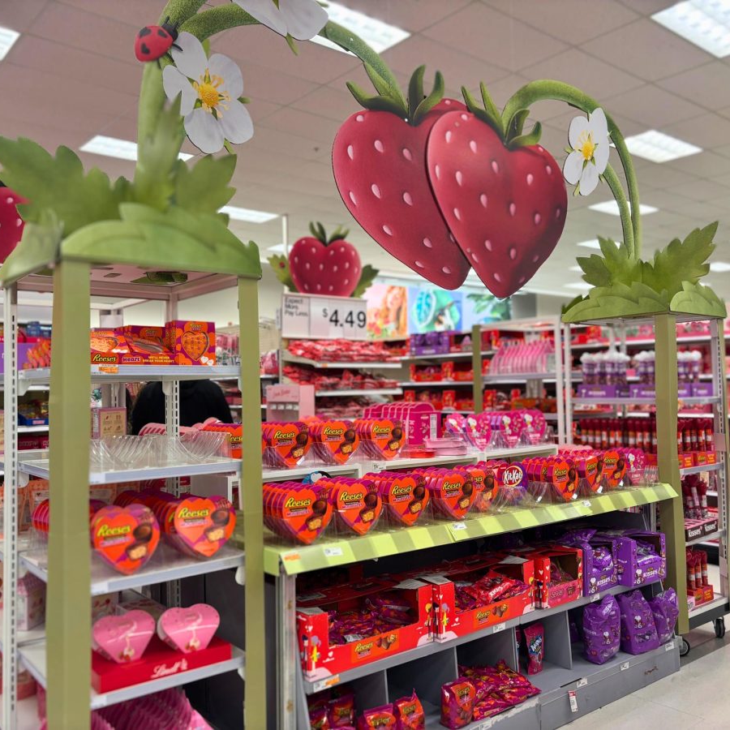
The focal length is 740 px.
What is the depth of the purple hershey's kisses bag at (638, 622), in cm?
375.4
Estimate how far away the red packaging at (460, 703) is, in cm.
294.3
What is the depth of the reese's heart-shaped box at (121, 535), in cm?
233.6
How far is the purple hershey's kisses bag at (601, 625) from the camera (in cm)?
359.6
